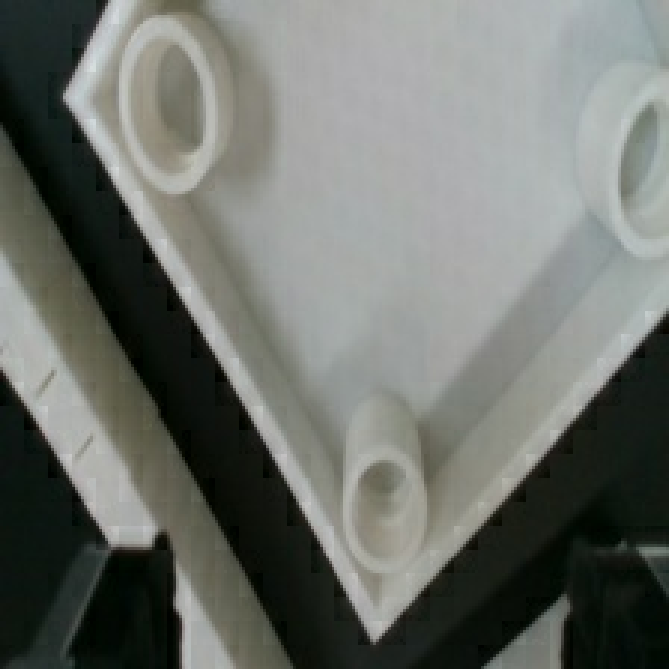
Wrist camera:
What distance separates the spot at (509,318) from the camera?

The depth is 7.2 in.

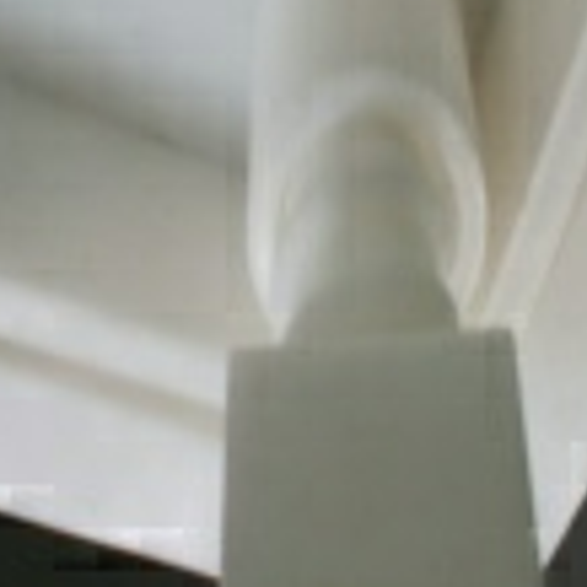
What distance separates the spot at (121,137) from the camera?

The depth is 5.5 in.

